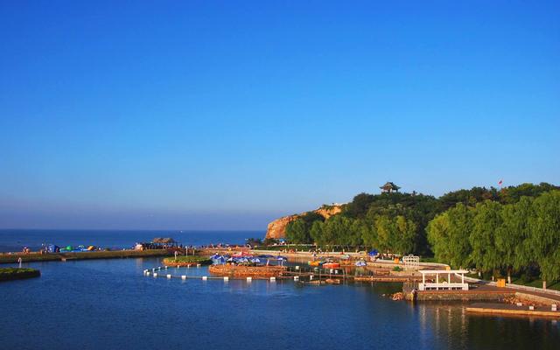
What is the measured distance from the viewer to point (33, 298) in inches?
2591

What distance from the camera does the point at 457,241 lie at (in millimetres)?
70188

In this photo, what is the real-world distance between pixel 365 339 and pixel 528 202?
29357 mm

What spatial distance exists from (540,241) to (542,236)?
1.89 feet

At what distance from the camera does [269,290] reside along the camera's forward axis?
74.5 meters

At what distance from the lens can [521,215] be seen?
61.8m

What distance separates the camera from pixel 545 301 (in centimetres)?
5431

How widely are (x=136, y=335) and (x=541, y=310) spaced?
3623cm

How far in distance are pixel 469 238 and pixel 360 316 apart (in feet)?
67.3

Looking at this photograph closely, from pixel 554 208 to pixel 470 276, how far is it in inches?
739

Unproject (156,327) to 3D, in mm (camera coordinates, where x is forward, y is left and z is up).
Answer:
(50125, 10990, -13553)

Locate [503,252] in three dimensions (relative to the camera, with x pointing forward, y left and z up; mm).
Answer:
(62938, -24917, -8631)

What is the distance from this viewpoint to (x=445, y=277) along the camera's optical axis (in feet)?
237

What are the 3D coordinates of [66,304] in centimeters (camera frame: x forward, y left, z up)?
(6191, 2336, -1424)

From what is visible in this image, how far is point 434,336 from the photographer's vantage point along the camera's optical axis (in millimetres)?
46094

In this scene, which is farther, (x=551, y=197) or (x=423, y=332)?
(x=551, y=197)

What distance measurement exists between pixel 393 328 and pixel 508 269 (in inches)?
915

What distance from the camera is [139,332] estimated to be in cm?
4822

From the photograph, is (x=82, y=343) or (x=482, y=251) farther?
(x=482, y=251)

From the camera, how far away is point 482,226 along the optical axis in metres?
66.1

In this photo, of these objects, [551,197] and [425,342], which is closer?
[425,342]
